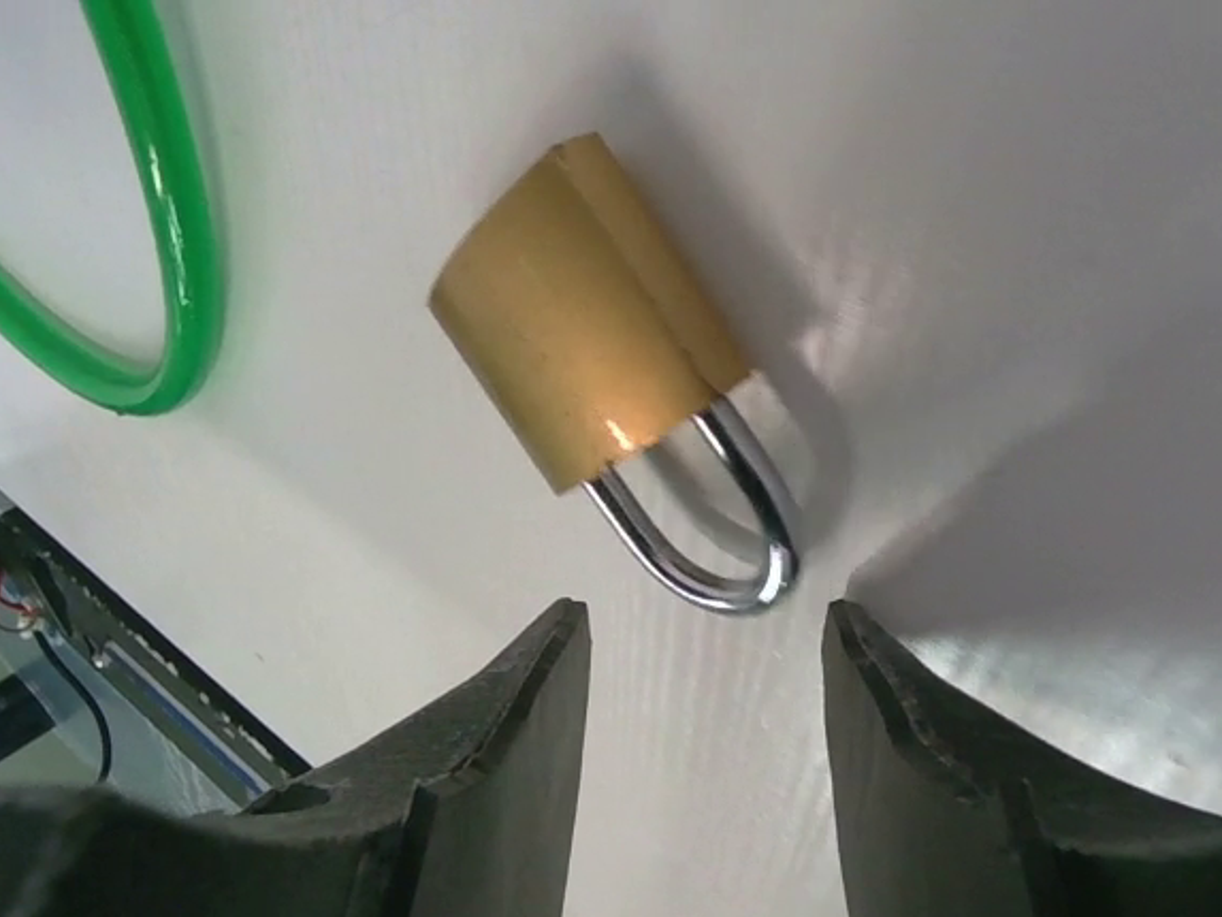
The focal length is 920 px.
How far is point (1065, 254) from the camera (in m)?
0.10
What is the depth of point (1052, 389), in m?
0.11
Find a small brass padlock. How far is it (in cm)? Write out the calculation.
Pixel: (568, 303)
Edges: (500, 199), (773, 601)
Size in the image = √((773 − 500)² + (601 − 199)²) = 486 px
Physical size ≈ 7.4 cm
Depth = focal length × physical size ÷ size in the image = 920 × 7.4 ÷ 486 = 14.0 cm
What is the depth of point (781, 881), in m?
0.21
